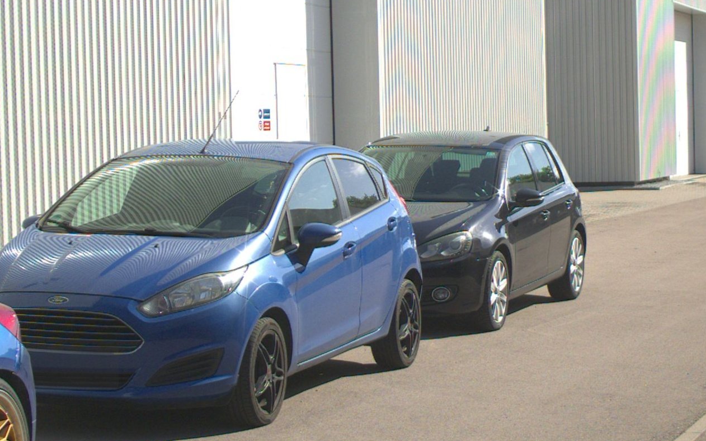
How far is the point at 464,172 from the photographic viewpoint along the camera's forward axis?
56.2ft

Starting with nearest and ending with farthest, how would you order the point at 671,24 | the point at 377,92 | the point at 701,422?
the point at 701,422, the point at 377,92, the point at 671,24

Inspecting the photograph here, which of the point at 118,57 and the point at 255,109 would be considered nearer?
the point at 118,57

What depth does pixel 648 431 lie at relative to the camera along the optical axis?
397 inches

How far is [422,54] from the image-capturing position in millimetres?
27193

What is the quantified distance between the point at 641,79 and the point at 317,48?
19.1 metres

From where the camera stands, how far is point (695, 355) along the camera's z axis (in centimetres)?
1336

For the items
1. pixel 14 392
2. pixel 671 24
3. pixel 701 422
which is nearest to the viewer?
pixel 14 392

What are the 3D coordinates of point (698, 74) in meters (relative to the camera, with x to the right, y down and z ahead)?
(9.28, -3.90, 51.55)

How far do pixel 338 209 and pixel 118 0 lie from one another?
753 cm

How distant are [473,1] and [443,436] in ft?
66.6

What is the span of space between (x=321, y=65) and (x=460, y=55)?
13.7 feet

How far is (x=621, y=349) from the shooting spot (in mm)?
13718

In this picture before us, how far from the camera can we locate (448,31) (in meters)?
28.4

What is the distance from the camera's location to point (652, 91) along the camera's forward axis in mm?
42809

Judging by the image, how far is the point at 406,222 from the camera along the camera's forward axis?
12145mm

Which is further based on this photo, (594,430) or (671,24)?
(671,24)

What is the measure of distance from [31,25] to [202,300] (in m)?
7.81

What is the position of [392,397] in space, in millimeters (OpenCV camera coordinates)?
(230, 1032, 11262)

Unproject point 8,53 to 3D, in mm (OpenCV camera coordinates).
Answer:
(-2974, -1435, 16487)

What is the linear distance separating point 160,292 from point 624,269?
11546mm

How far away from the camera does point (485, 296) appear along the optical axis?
46.3 ft

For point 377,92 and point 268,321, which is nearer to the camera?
point 268,321
